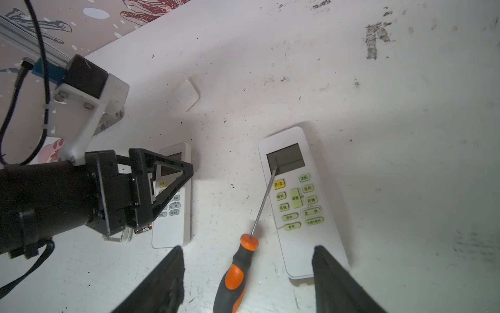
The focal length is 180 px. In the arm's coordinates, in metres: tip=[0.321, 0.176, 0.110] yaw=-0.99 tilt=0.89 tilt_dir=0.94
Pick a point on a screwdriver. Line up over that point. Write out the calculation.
Screwdriver: at (230, 295)
Going straight down, the gripper lands at: (282, 240)
Gap right in the picture ≈ -0.051 m
Gap up in the picture ≈ -0.045 m
Picture right, in the arm's axes = (cos(yaw), sin(yaw)) = (cos(-0.99), sin(-0.99)) = (0.549, -0.836)
Picture up, in the arm's axes = (-sin(yaw), cos(yaw)) = (0.836, 0.549)
Move = gap right × picture right + gap up × picture up = -0.051 × (0.549, -0.836) + (-0.045) × (0.836, 0.549) = (-0.066, 0.018) m
New position = tip + move = (0.321, 0.176) + (-0.066, 0.018) = (0.255, 0.194) m
Length of the move = √((-0.066)² + 0.018²) = 0.068 m
Lined up to begin with (within 0.02 m)? 0.068 ≥ 0.02, so no
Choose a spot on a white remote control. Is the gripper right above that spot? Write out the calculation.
White remote control: at (306, 227)
Going straight down, the gripper lands at: (282, 240)
Gap right in the picture ≈ 0.023 m
Gap up in the picture ≈ 0.010 m
Picture right, in the arm's axes = (cos(yaw), sin(yaw)) = (cos(-0.99), sin(-0.99)) = (0.549, -0.836)
Picture up, in the arm's axes = (-sin(yaw), cos(yaw)) = (0.836, 0.549)
Move = gap right × picture right + gap up × picture up = 0.023 × (0.549, -0.836) + 0.010 × (0.836, 0.549) = (0.021, -0.014) m
New position = tip + move = (0.321, 0.176) + (0.021, -0.014) = (0.342, 0.162) m
Length of the move = √(0.021² + (-0.014)²) = 0.025 m
Lined up (within 0.02 m)? 0.025 ≥ 0.02, so no
